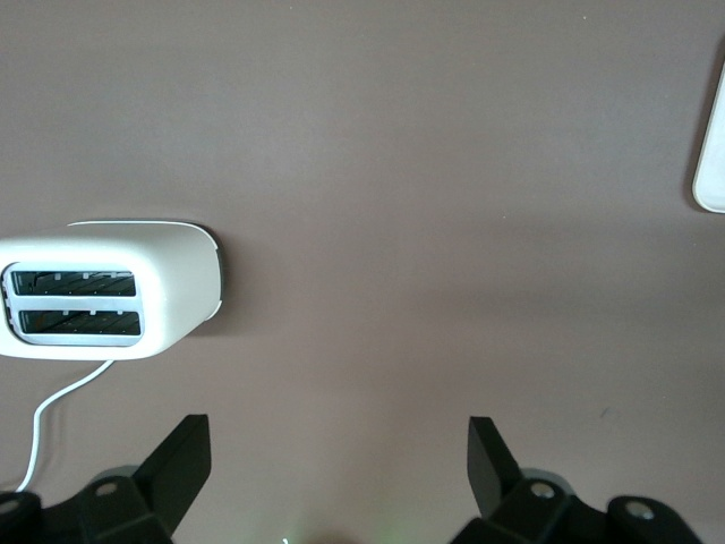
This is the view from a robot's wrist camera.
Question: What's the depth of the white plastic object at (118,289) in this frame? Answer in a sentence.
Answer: Along the camera's viewing axis, the white plastic object at (118,289) is 47.6 cm out.

